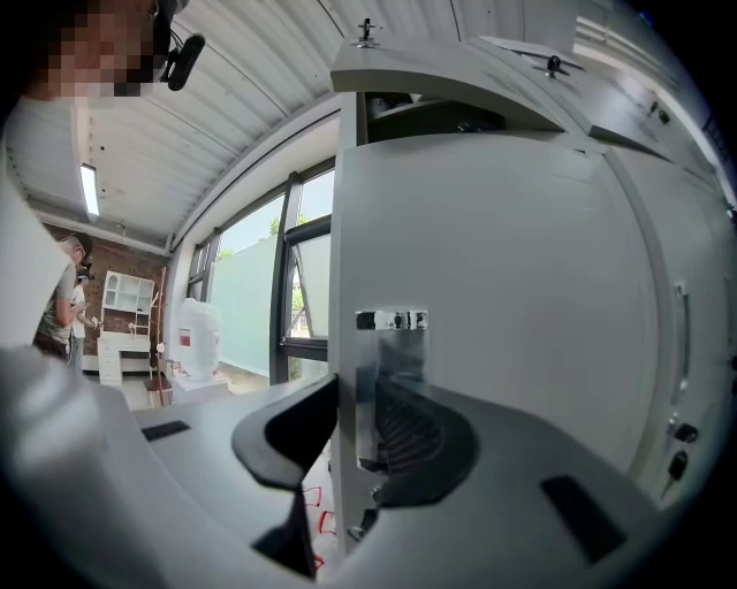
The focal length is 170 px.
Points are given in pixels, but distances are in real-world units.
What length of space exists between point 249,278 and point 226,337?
795 mm

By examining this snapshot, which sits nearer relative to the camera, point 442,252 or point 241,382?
point 442,252

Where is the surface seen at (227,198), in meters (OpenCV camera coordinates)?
(-1.662, -1.142, 1.635)

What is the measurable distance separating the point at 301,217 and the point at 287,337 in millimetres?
1036

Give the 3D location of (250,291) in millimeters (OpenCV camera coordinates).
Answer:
(-1135, -8, 1554)

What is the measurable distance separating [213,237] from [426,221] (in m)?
3.195

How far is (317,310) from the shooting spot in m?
1.264

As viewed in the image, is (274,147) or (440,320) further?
(274,147)

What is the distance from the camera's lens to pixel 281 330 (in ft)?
3.931

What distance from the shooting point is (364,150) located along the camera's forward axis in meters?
0.135

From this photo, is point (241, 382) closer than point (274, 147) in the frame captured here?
No

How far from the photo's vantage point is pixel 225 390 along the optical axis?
2.792 ft

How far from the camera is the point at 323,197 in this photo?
1381 mm

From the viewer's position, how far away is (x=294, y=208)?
4.701ft

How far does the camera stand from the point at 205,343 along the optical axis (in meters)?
0.804

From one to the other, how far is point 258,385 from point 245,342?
446 millimetres

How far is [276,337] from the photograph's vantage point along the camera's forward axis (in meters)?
1.165

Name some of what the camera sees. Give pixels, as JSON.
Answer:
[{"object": "door", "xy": [496, 265]}]
